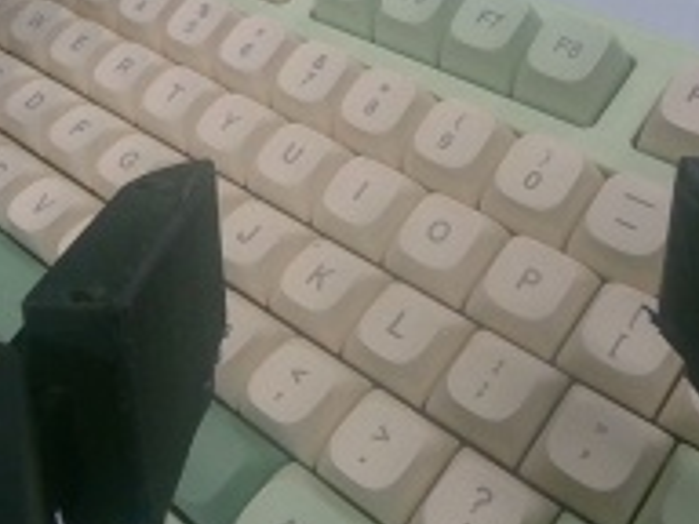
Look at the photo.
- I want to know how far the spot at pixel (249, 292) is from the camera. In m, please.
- 0.154 m
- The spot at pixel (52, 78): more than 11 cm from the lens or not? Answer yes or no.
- yes
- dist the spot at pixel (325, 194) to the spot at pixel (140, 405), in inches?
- 3.5 in
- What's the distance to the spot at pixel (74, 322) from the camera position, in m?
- 0.070 m
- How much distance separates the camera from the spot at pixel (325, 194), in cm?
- 15.7 cm
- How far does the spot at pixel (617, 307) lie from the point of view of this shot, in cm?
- 12.9 cm
